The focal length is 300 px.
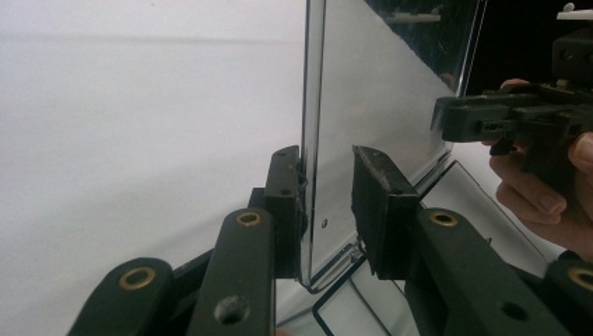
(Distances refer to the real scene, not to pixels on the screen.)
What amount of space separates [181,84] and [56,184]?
3.67 inches

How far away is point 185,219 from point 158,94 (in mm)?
80

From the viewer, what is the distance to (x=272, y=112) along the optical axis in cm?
22.0

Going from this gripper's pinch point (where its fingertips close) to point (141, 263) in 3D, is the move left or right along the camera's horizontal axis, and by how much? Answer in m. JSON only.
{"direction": "left", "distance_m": 0.041}

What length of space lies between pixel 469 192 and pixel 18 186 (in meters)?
0.35

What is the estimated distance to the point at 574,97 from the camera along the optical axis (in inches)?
8.49

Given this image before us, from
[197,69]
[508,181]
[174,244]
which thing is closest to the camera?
[174,244]

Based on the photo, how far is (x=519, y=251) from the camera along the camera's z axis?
0.968ft

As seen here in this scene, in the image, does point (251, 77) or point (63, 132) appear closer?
point (63, 132)

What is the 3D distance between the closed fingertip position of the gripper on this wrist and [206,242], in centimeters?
6.6

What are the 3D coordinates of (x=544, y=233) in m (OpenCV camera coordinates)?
(0.214, 0.056, 0.260)

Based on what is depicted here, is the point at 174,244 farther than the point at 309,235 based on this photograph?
Yes

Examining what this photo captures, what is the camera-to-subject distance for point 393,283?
7.17 inches

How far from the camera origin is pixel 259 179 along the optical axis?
0.581 ft

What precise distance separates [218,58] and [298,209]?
0.18 m

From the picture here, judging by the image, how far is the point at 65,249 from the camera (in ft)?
0.36

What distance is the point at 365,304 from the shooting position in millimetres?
163

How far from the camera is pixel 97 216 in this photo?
0.12 m

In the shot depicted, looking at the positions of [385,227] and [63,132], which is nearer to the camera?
[385,227]

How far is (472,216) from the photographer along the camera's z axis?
28.4cm

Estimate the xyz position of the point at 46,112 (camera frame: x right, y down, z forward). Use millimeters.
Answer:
(-113, -25, 136)

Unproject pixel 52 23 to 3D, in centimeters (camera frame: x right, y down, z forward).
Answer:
(-13.4, -8.0, 16.6)

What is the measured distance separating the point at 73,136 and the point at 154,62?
0.244 feet

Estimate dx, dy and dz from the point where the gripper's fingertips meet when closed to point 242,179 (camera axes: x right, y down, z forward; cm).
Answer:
(-4.0, 0.5, 5.9)

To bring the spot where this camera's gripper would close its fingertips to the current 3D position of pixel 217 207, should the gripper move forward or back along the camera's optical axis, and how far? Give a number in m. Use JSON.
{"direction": "forward", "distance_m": 0.041}

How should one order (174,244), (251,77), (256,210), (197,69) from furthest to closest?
(251,77)
(197,69)
(174,244)
(256,210)
